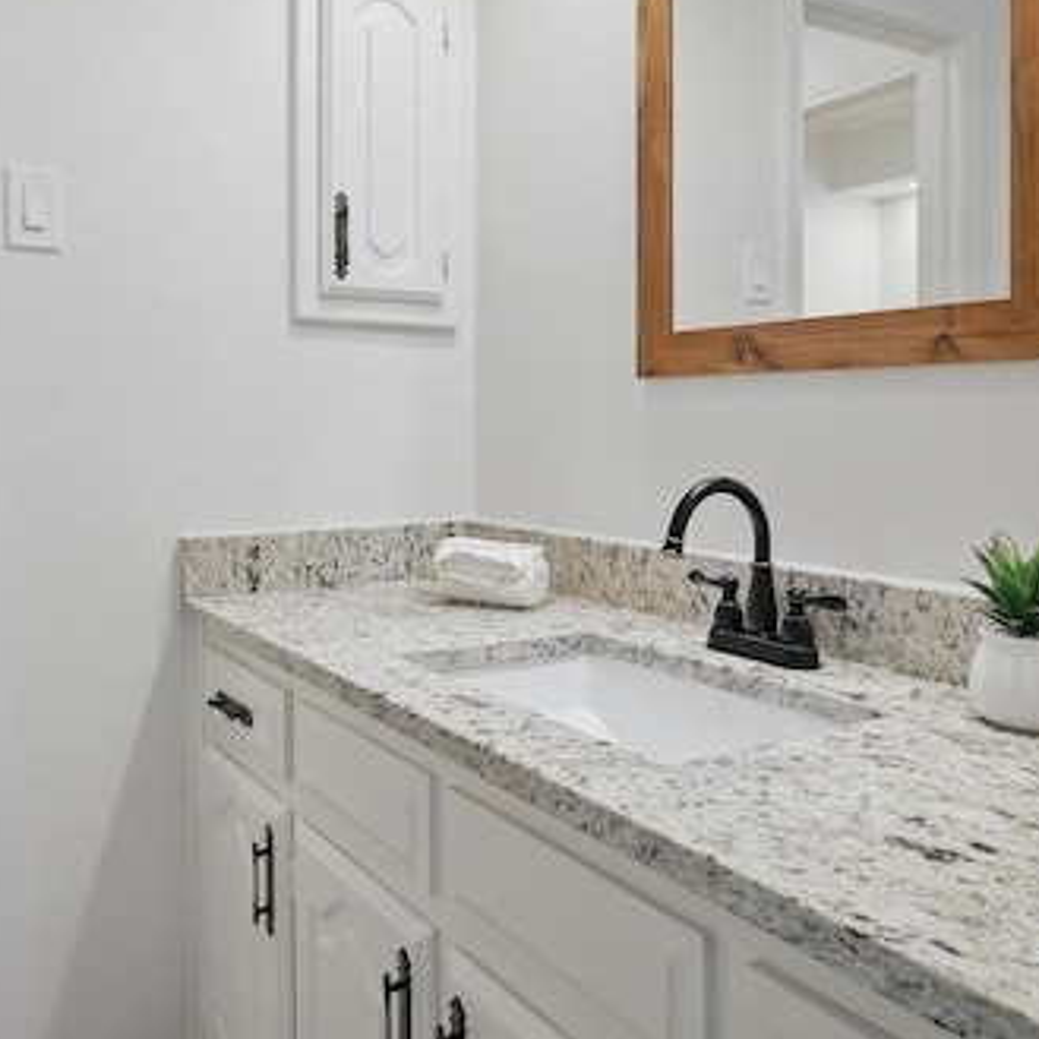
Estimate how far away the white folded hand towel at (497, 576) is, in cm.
151.8
